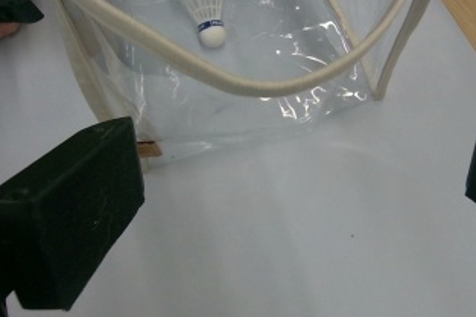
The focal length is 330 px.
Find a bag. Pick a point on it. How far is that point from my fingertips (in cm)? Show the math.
Where the fingertips would meet: at (306, 159), depth ≈ 11.2 cm
Bag: at (309, 16), depth ≈ 35.9 cm
Forward = object depth - fingertip depth = 35.9 - 11.2 = 24.7 cm
Right of the fingertips ≈ 2.3 cm
Down from the fingertips ≈ -13.8 cm
Total distance = √(forward² + right² + down²) = √(24.7² + 2.3² + (-13.8)²) = 28.4 cm
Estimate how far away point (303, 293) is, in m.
0.277
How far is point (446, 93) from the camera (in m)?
0.332
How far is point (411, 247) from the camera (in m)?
0.288
